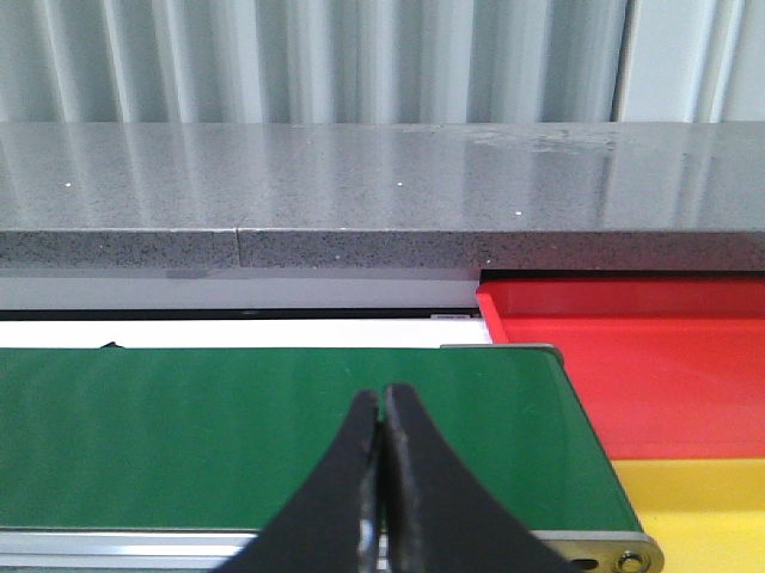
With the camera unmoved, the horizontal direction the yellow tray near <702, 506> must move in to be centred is left.
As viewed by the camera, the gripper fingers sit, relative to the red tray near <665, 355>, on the left.
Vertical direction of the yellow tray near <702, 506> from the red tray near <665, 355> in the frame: down
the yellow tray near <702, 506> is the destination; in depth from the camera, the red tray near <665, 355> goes closer
